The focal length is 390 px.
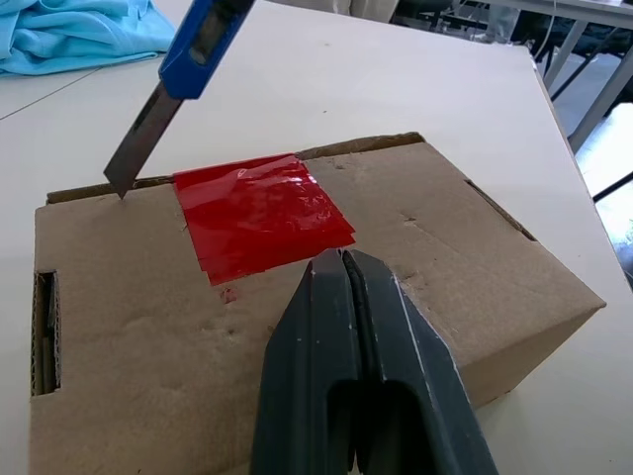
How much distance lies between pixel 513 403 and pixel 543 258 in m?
0.065

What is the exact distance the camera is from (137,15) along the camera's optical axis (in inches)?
14.51

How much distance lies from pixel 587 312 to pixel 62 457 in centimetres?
12.9

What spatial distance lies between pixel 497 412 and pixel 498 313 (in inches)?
2.60

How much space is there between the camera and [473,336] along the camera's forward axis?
0.319ft

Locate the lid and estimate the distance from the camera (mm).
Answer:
(465, 257), 119 mm

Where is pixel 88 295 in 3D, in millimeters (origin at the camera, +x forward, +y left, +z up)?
(99, 58, -15)

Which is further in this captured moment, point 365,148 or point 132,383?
point 365,148

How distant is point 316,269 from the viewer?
3.42 inches

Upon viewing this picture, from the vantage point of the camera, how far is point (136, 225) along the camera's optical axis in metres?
0.119

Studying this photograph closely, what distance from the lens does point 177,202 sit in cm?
12.7

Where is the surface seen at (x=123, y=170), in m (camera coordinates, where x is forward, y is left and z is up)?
(0.127, 0.063, 0.022)

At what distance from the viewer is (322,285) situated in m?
0.080

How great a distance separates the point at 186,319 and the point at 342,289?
0.042 m

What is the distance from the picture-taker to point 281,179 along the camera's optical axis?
0.138m

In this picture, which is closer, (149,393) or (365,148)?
(149,393)

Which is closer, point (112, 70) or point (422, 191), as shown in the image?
point (422, 191)

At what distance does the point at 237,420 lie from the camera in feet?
0.254

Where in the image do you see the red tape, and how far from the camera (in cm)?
[258,213], 12.4 cm
